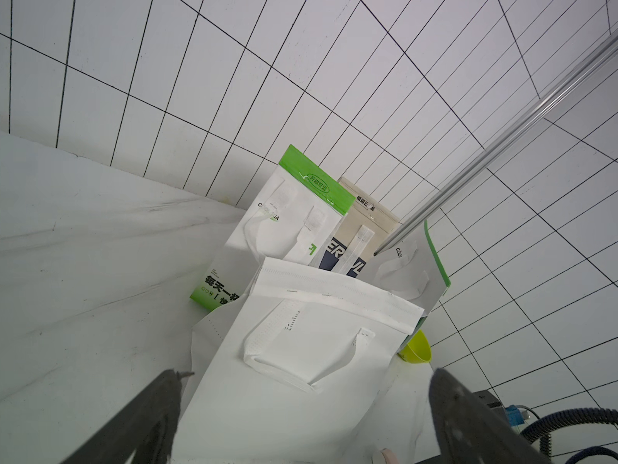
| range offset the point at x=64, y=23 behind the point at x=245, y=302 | 0.102 m |
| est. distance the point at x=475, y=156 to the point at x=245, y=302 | 0.847 m |
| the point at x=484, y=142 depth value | 0.784 m |
